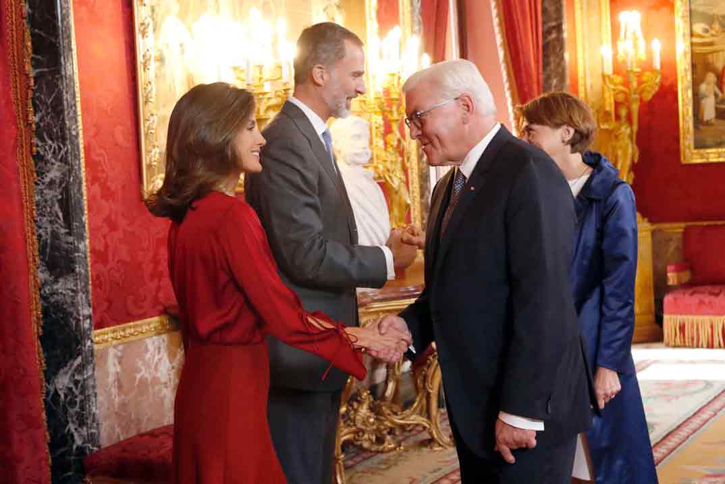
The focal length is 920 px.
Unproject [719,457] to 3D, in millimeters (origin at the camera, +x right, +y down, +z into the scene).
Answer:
(1939, 1170, 5016)

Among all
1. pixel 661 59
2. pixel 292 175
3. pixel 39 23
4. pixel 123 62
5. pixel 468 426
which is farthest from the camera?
pixel 661 59

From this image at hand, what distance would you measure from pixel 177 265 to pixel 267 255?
247 mm

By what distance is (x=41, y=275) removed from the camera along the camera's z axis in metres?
3.70

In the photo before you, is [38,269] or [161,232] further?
[161,232]

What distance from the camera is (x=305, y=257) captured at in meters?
2.77

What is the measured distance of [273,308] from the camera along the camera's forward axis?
2.42 m

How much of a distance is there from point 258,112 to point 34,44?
4.41 ft

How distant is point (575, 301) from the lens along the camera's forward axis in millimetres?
3285

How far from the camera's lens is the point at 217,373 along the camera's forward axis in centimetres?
244

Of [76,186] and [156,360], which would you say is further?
[156,360]

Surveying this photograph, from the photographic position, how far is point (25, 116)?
3.61 m

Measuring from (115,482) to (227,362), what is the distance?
5.00ft

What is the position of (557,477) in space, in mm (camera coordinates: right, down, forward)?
(488, 589, 2316)

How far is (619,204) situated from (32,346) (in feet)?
7.44

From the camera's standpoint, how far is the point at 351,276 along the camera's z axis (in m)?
2.86

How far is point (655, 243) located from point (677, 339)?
1.22 metres

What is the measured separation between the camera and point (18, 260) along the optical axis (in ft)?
11.6

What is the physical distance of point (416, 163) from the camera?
676cm

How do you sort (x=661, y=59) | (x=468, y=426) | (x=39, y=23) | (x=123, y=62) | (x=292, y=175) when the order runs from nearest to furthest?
(x=468, y=426) → (x=292, y=175) → (x=39, y=23) → (x=123, y=62) → (x=661, y=59)

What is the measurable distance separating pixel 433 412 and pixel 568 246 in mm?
3239

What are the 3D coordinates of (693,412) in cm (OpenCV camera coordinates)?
(218, 112, 609)

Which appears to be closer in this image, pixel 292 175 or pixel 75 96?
pixel 292 175
